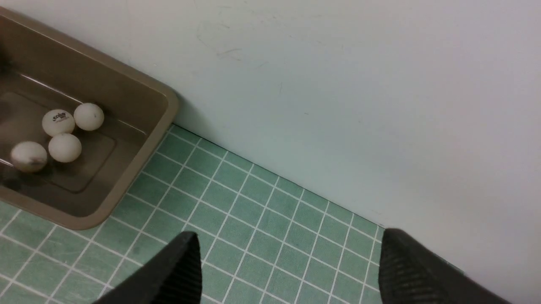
What distance separates the surface at 135,71 from the camera, in millimetres? Tell me briefly.

It's 541 mm away.

Check whether the distance from the camera to the surface at 142,205 is below 390 mm. Yes or no?

No

What's the depth of the surface at 423,127 in this frame, in millimetres? Tell me briefly.

The surface at 423,127 sits about 452 mm away.

So which is further, the surface at 132,29 or the surface at 501,75? Tell me briefly.

The surface at 132,29 is more distant.

Camera distance of the surface at 107,237, in millimetres? Tell me briefly.

It's about 510 mm away.

In the actual world, the surface at 132,29 is how far from the surface at 136,189, in millimetres? Tell me briefly.

Roughly 219 mm in a straight line.

distance camera the surface at 136,189
In millimetres, please. Tell me briefly.

Somewhere near 553 mm.

